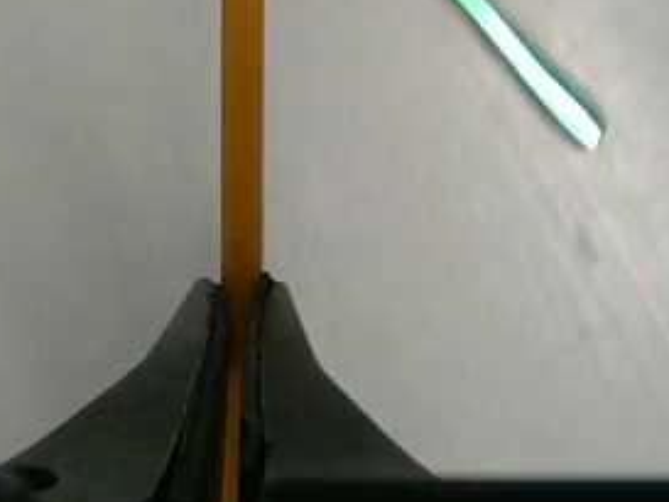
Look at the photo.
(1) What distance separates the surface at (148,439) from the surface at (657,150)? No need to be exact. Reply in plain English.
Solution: Approximately 226 mm.
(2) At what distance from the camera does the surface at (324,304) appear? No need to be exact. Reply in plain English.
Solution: Around 287 mm.
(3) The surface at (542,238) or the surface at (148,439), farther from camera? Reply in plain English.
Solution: Probably the surface at (542,238).
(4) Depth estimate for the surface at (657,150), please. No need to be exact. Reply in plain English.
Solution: 278 mm or so.
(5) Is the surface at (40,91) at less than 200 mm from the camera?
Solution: No
